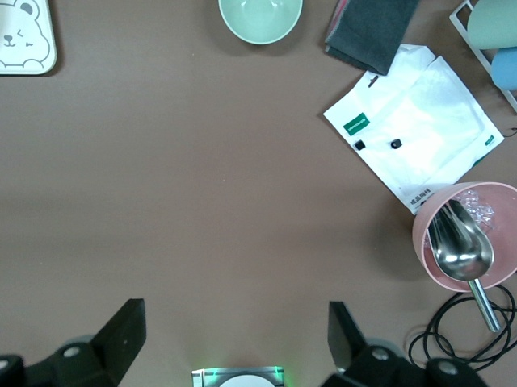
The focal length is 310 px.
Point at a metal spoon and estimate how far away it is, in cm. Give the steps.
Pixel: (462, 247)
Edges: (457, 279), (493, 250)
Span in the image = √((493 - 457)² + (279 - 250)²) = 46 px
True span ≈ 8.3 cm
Depth = focal length · true span / span in the image = 310 · 8.3 / 46 = 55.9 cm
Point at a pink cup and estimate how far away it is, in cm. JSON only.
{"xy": [498, 195], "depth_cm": 53.8}
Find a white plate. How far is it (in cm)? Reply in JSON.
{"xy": [27, 46], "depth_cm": 48.2}
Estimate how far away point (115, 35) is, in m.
0.487
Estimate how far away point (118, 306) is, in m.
0.608
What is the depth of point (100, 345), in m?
0.113
